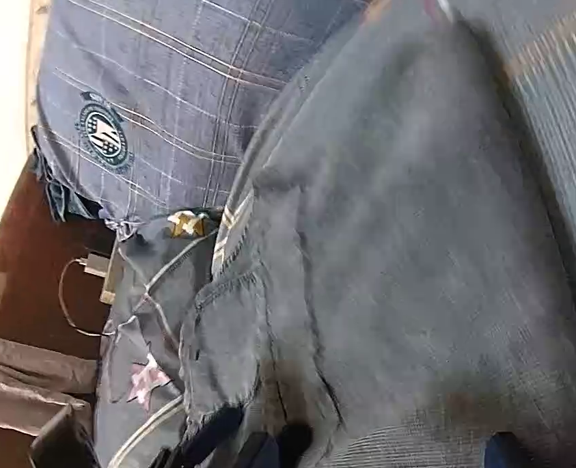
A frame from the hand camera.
Is the distance from the camera to point [67, 436] smaller than the distance from the camera to point [407, 13]?
A. No
B. Yes
B.
distance camera point [122, 48]
A. 32cm
B. 10cm
C. 56cm
D. 18cm
C.
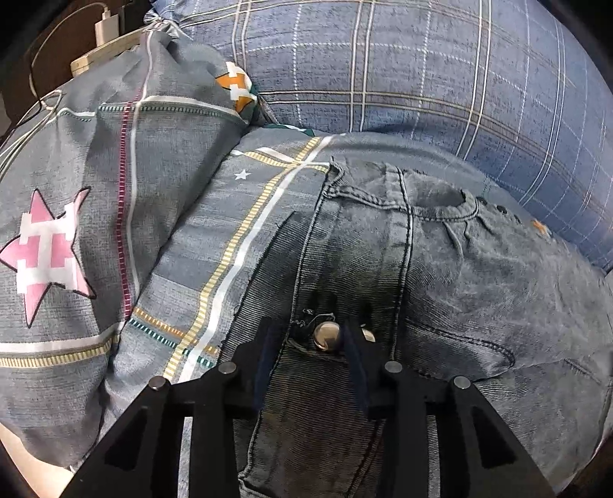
Is the distance from the camera to point [138, 247] smaller than the distance from the camera to point [111, 269]?
A. No
B. Yes
A.
distance camera point [289, 416]
A. 10cm
B. 5cm
A.
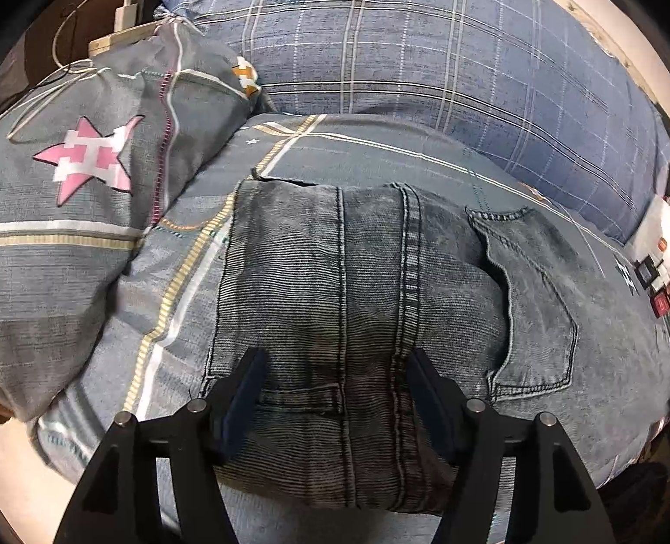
Is the distance from the camera to point [245, 199] smaller than the distance from the camera to point [333, 307]?
A. No
B. Yes
A.
distance camera point [326, 244]
A. 8cm
B. 14cm
B.
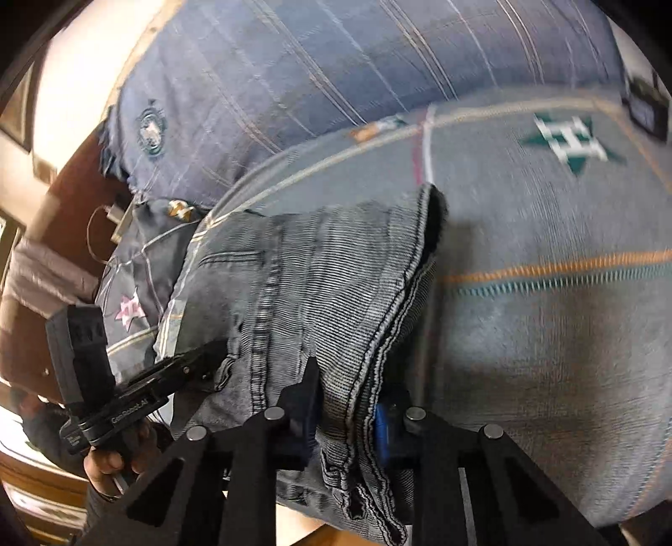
Is the distance from the camera to point [317, 106] smaller than the distance from the camera to point [446, 404]?
A. No
B. Yes
A.
distance camera point [560, 318]
A. 23cm
B. 11cm
B.
